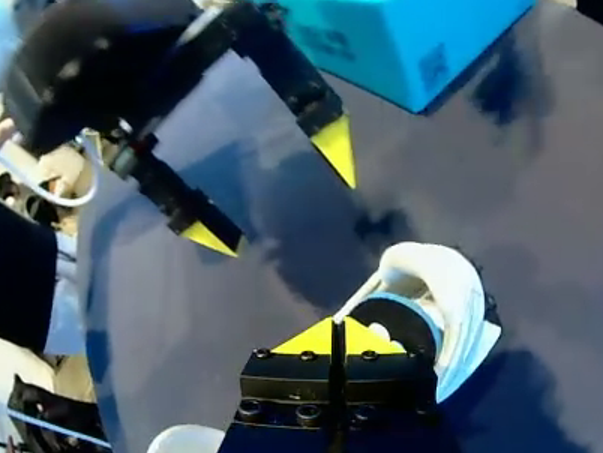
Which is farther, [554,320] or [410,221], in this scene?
[410,221]

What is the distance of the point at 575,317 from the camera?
161 millimetres

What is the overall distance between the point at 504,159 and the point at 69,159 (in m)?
4.53

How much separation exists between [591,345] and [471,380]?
3.88 inches

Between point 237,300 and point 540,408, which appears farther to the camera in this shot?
point 237,300

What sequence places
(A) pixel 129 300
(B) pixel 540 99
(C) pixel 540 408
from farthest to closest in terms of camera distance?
(A) pixel 129 300, (B) pixel 540 99, (C) pixel 540 408

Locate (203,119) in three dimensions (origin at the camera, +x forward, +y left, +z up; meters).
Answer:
(0.545, 0.187, 0.195)

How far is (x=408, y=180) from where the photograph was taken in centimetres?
28.3

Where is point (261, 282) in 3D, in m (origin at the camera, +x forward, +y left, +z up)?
(0.320, 0.041, -0.058)

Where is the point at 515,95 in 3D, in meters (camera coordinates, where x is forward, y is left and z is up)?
(0.255, -0.222, 0.137)

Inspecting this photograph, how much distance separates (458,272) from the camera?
0.393 feet

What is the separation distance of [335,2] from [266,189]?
223 millimetres

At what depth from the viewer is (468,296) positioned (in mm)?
117

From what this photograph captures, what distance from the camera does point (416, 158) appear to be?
0.945 feet

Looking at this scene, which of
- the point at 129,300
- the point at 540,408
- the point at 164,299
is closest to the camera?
the point at 540,408

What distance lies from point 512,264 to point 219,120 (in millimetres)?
477

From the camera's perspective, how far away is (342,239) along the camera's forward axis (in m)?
0.29

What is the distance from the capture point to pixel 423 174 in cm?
27.7

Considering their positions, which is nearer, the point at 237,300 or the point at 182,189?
the point at 182,189

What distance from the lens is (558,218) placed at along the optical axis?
7.66 inches

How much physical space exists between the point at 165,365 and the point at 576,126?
1.731 feet

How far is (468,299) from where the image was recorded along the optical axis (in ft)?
0.39

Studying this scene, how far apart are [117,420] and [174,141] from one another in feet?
1.65
